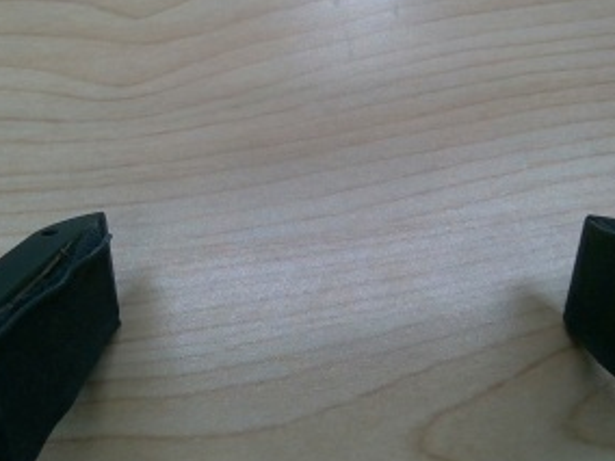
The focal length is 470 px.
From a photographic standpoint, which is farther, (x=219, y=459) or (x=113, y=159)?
(x=113, y=159)

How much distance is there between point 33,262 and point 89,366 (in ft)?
0.07

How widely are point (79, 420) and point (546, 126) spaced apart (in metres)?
0.13

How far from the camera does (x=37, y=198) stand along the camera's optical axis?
10.9cm

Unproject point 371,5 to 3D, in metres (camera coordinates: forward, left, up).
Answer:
(0.135, -0.018, 0.065)

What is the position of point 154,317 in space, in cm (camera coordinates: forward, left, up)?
(9.9, 3.3, -1.8)

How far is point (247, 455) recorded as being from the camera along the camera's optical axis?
89mm

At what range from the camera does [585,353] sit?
97 millimetres

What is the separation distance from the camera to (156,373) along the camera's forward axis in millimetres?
94

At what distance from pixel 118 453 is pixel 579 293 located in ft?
0.30

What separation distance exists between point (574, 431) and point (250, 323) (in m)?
0.07

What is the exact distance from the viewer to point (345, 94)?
122mm

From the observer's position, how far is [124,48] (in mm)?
127

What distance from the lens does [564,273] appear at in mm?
105

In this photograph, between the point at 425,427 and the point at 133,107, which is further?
the point at 133,107

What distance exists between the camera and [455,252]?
0.11m

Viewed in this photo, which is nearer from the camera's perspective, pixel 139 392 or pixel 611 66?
pixel 139 392

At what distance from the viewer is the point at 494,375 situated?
95 mm

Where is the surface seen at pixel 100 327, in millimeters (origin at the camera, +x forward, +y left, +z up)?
(80, 36, -17)

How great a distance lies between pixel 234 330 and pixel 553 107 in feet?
0.32

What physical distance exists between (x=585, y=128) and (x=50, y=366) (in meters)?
0.13
